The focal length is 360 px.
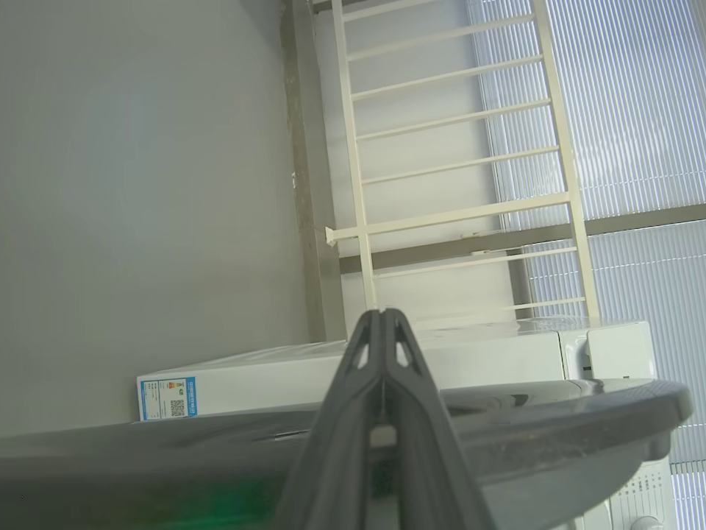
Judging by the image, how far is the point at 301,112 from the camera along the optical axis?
113.9 centimetres

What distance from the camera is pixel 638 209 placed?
1055 mm

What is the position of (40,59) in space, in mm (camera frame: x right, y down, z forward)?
(-432, -284, 512)

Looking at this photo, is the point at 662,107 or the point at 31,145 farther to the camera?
the point at 662,107

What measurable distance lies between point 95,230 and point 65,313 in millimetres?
128

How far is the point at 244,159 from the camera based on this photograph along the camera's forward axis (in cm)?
92.5

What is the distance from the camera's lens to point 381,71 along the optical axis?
3.952 feet

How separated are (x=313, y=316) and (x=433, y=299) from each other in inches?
15.47

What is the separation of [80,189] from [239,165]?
1.293ft

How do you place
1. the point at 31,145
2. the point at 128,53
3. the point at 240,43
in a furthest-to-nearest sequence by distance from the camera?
1. the point at 240,43
2. the point at 128,53
3. the point at 31,145

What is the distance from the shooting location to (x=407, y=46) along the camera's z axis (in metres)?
1.19

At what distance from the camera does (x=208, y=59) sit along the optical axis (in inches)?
33.32

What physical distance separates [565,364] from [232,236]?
27.82 inches

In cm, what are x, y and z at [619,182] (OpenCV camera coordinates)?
(86.0, -26.7, 106.8)

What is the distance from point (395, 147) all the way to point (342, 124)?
211mm

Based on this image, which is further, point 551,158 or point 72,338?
point 551,158

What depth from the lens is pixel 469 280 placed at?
45.46 inches

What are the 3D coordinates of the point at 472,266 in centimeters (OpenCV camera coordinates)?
(39.0, 0.8, 115.1)

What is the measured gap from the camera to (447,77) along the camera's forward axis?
3.773ft

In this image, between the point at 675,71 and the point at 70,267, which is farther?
the point at 675,71

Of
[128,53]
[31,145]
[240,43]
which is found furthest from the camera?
[240,43]

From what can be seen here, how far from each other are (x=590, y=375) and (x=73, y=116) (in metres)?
0.82

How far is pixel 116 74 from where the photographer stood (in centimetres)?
62.3
